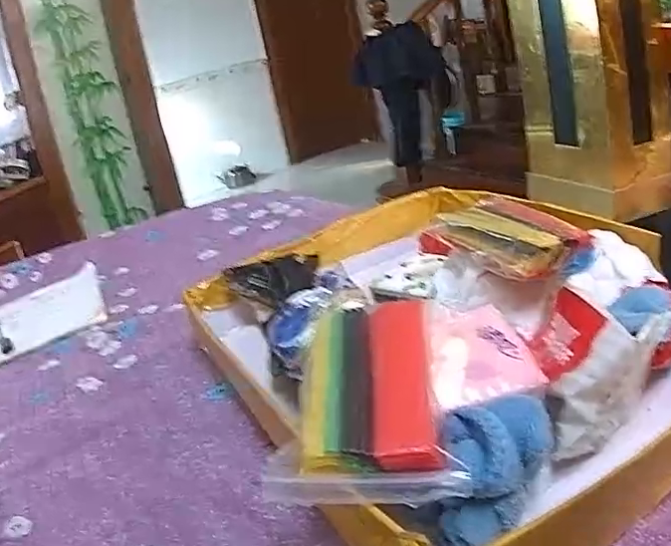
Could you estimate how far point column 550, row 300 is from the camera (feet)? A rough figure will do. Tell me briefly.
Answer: 1 ft from the camera.
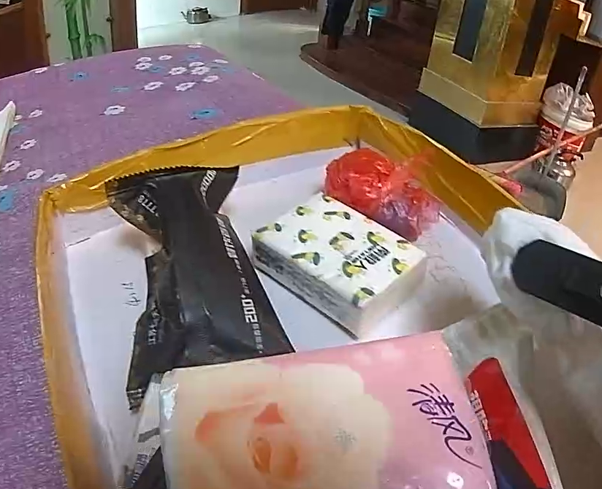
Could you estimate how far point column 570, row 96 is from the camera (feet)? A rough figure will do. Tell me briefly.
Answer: 6 ft from the camera.
